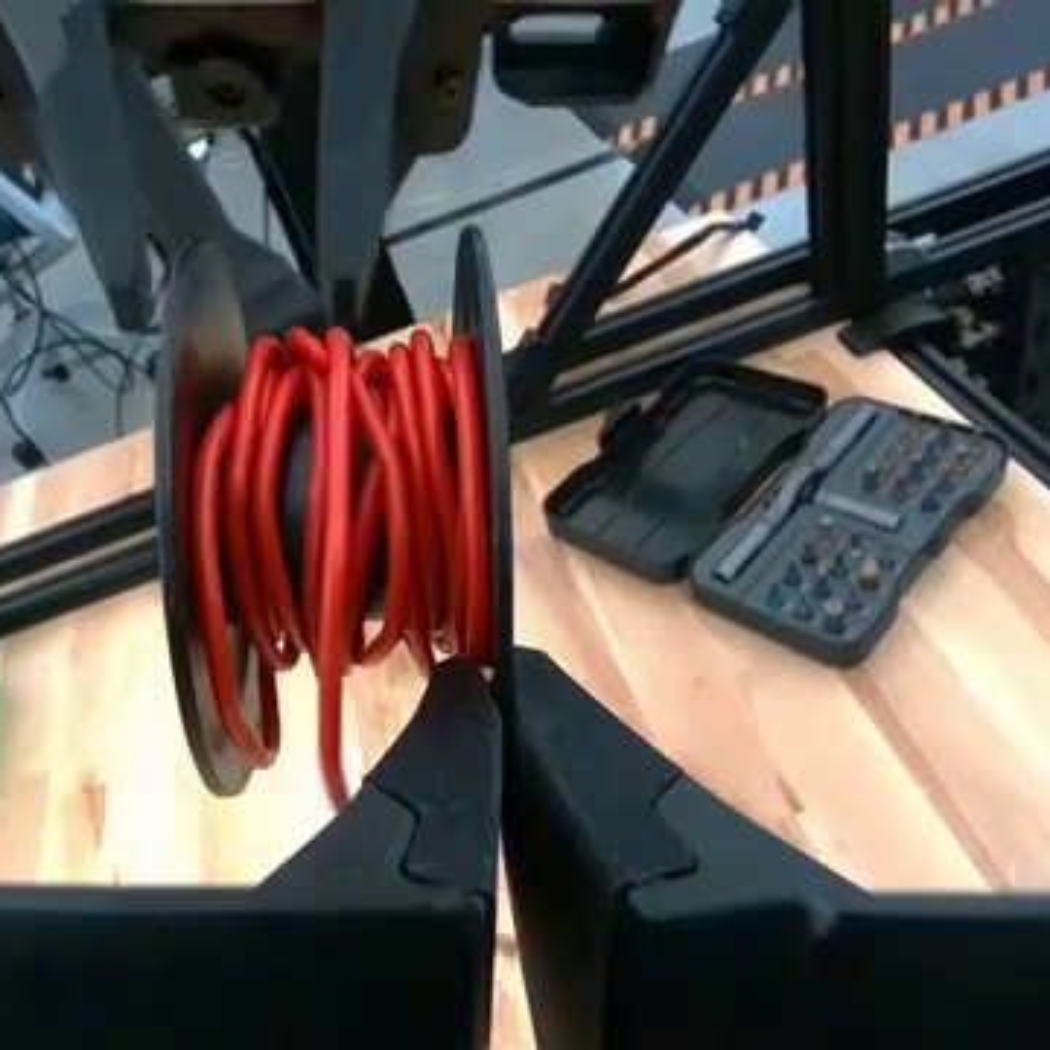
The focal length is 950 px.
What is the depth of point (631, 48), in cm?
19.3
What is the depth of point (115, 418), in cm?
236.3
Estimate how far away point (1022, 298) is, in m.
0.61
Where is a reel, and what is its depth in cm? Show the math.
Location: (223, 672)
Opposite edges: (159, 529), (509, 510)
Span in the image = sqrt((509 - 159)^2 + (529 - 510)^2) = 351 px
Actual span ≈ 3.9 cm
Distance from the camera = focal length * actual span / span in the image = 950 * 3.9 / 351 = 10.6 cm
